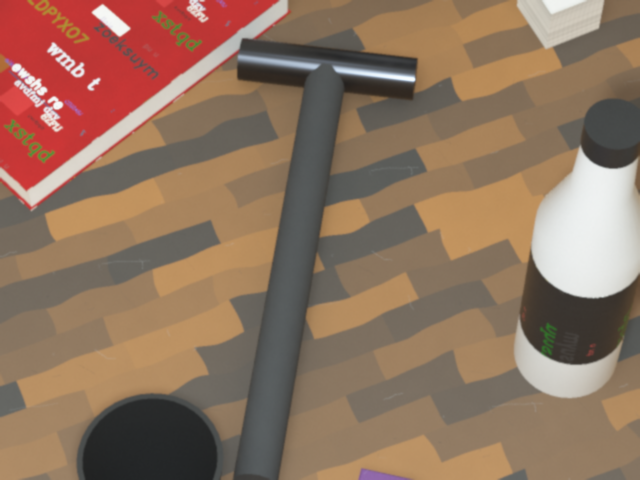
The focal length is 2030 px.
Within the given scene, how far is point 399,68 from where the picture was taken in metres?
1.248

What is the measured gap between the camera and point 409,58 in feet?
4.116

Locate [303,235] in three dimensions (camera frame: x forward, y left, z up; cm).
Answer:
(118.7, 1.0, 0.3)

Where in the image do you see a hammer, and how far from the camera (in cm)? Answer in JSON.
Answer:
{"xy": [300, 220], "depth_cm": 119.2}

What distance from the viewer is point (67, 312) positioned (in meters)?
1.188

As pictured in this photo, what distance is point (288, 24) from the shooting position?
51.14 inches

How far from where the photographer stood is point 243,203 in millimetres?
1228

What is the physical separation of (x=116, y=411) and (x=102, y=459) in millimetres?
32

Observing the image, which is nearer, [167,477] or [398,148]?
[167,477]

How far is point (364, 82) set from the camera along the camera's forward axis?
1.251 m

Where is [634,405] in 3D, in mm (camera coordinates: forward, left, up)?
(1157, -179, -94)

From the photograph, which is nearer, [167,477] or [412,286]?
[167,477]

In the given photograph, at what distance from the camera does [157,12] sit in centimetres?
127.6

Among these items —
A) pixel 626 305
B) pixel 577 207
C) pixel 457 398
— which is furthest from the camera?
pixel 457 398

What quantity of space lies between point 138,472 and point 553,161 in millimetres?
330

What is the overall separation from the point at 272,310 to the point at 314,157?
107 millimetres

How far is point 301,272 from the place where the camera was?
1175 mm

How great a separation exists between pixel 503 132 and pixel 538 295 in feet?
0.637
